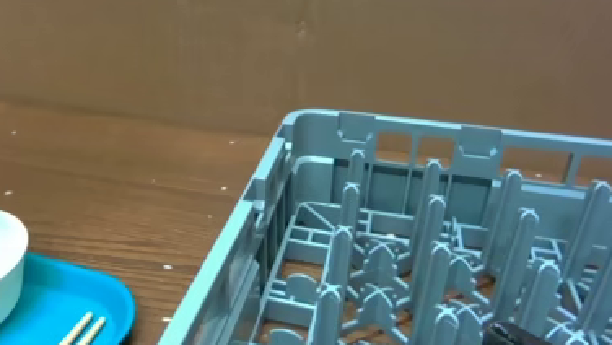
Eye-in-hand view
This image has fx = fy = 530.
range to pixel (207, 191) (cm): 52.1
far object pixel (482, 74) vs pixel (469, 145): pixel (482, 74)
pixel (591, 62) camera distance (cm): 55.1
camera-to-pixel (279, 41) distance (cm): 59.2
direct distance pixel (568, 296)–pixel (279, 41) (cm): 37.0
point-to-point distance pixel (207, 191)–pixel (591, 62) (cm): 39.3
